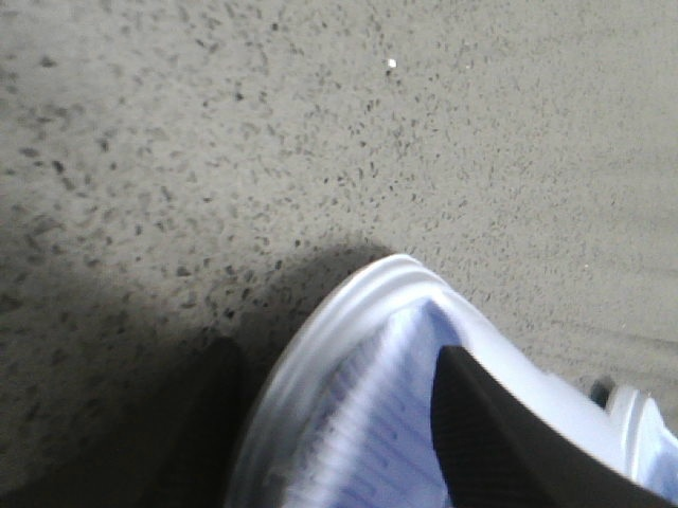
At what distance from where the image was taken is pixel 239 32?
12.4 centimetres

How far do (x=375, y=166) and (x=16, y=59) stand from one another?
9.7 cm

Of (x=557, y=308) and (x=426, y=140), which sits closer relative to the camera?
(x=426, y=140)

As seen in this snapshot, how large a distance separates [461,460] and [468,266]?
11.7cm

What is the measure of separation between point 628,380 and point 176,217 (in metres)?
0.365

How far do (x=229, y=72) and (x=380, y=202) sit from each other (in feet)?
0.209

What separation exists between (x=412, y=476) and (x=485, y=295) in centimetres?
10.1

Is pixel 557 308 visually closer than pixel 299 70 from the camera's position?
No

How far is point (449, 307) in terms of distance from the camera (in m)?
0.150

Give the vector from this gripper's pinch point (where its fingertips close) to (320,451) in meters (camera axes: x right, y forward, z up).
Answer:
(-0.004, 0.003, -0.017)

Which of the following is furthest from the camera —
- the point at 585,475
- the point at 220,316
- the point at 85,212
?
the point at 220,316

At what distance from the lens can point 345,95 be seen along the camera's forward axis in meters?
0.151

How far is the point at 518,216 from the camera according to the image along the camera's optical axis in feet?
0.765

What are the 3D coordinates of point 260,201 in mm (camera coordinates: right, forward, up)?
(-20, 131, 8)

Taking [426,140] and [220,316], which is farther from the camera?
[426,140]

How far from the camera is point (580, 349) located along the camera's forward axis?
297mm

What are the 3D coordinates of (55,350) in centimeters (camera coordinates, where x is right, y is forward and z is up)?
(-5.3, 9.9, -2.2)

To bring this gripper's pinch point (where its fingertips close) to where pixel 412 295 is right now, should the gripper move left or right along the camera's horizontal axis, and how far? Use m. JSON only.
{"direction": "right", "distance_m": 0.020}

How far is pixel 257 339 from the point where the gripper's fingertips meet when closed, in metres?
0.027

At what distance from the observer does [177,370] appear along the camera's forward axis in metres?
0.117

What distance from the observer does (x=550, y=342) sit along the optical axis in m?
0.267

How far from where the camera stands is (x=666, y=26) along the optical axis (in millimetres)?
383

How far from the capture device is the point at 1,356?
9.3 centimetres

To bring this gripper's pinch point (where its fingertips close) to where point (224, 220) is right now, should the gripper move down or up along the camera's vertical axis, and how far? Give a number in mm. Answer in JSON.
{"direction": "up", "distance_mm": 36}

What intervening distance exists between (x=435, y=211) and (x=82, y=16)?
0.411 feet

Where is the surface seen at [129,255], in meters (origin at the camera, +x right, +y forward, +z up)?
(-0.043, 0.108, -0.005)

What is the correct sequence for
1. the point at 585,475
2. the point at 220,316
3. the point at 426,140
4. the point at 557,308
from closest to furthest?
the point at 585,475 → the point at 220,316 → the point at 426,140 → the point at 557,308
